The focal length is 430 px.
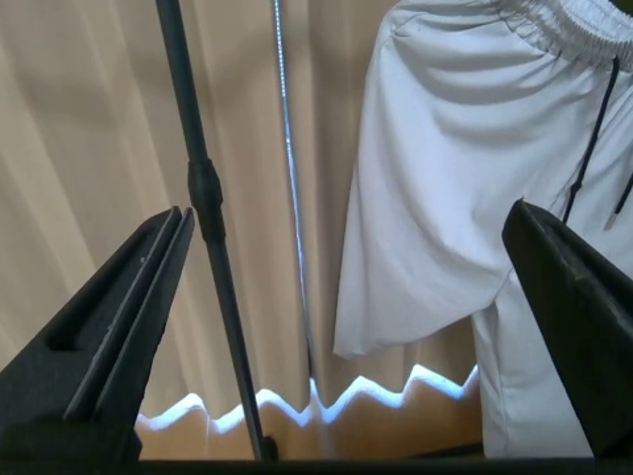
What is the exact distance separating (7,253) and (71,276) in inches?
4.53

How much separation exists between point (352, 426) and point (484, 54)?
91.6 cm

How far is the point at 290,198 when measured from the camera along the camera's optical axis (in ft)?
2.346

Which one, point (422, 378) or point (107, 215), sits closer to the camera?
point (107, 215)

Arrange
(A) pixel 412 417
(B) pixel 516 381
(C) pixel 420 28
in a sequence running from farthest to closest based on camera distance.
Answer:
(A) pixel 412 417, (B) pixel 516 381, (C) pixel 420 28

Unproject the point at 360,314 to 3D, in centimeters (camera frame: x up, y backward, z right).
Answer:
(-13.7, -76.1, 7.7)

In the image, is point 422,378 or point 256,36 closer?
point 256,36

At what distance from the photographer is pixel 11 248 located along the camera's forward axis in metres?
0.779

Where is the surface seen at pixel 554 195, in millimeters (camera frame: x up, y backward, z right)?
(44, -453, 252)

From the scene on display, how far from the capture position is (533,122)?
44.0 centimetres

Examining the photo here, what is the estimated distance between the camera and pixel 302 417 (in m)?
1.088

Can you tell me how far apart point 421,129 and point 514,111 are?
0.102m

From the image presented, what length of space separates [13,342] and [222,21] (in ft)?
2.710

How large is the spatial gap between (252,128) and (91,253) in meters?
0.404

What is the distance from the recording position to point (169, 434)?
1063mm

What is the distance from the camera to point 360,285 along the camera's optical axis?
0.720 meters

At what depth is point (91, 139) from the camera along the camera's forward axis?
2.172 feet

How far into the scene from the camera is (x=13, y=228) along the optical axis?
75.5cm

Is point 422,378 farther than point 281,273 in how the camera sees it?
Yes

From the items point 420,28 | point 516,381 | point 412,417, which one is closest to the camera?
point 420,28

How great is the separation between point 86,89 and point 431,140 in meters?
0.491

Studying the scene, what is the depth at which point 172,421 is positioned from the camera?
3.579 feet

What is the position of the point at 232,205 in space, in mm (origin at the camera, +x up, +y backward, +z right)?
(57, -758, -149)
